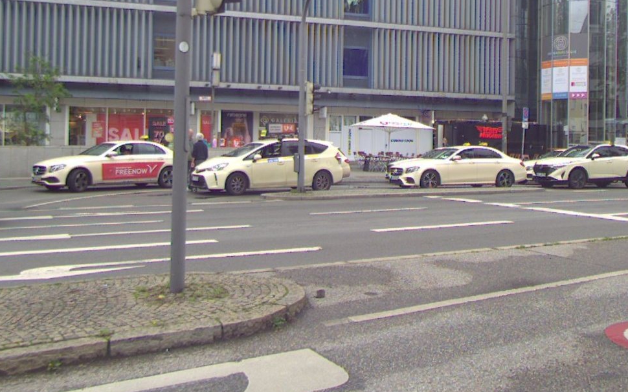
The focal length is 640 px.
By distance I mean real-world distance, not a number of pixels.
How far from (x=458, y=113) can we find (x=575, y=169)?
21686 millimetres

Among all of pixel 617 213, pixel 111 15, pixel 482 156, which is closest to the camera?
pixel 617 213

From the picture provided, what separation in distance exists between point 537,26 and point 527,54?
13.4ft

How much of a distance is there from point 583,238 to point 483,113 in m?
28.7

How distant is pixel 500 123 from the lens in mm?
32580

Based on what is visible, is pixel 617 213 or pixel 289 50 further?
pixel 289 50

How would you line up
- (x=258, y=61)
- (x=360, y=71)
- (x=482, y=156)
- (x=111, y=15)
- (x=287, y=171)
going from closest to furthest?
(x=287, y=171)
(x=482, y=156)
(x=111, y=15)
(x=258, y=61)
(x=360, y=71)

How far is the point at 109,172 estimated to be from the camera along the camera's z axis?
1887cm

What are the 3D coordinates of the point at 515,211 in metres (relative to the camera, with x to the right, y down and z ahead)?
(4.14, 0.30, 13.15)

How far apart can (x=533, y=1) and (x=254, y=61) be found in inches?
793

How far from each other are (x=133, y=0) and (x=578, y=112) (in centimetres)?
2676

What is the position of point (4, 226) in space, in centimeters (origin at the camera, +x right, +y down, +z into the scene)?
(-492, 46, 1031)

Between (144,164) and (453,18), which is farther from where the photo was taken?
(453,18)

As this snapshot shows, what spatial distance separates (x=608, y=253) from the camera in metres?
7.69

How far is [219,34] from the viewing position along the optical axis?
36.4 m

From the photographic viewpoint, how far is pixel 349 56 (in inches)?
1532

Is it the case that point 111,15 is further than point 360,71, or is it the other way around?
point 360,71

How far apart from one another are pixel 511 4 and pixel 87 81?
88.9ft

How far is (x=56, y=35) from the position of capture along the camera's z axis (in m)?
33.8

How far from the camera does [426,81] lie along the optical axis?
3987cm

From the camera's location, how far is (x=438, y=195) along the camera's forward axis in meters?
16.7

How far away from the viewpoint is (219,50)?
1437 inches

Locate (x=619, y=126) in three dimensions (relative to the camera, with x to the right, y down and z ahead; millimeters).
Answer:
(18353, -4008, 37823)
